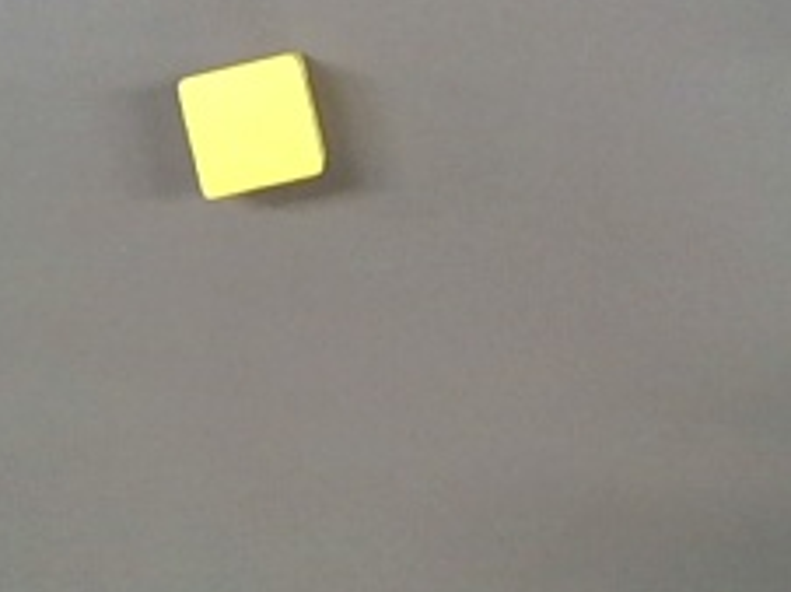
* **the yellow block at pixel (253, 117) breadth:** 51 millimetres
